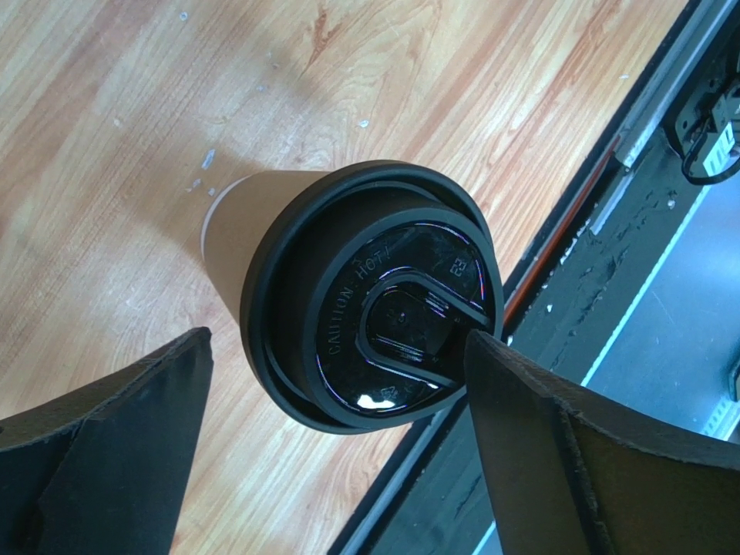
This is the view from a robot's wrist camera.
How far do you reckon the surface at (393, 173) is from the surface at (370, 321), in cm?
4.4 cm
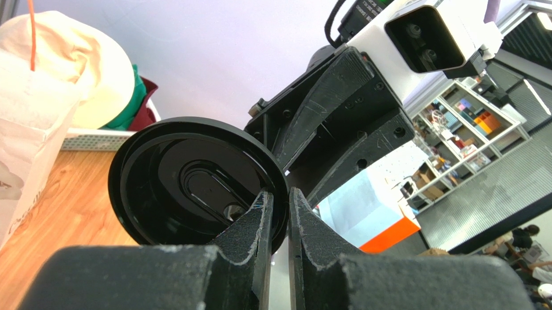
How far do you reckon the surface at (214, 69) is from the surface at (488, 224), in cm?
497.8 cm
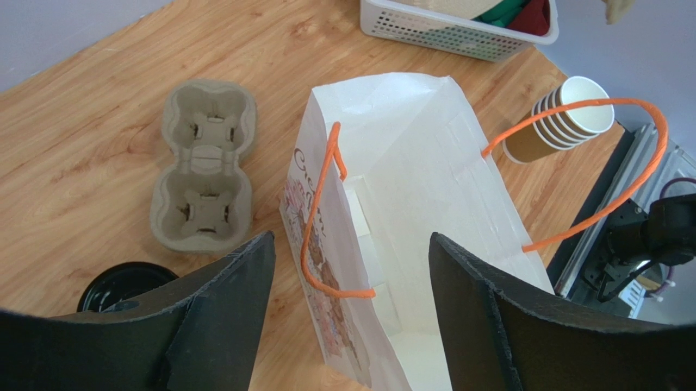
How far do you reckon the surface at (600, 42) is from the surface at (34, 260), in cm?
96.1 cm
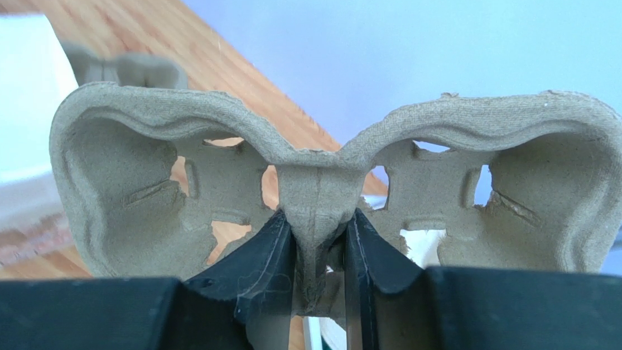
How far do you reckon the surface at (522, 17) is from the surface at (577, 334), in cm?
48.2 cm
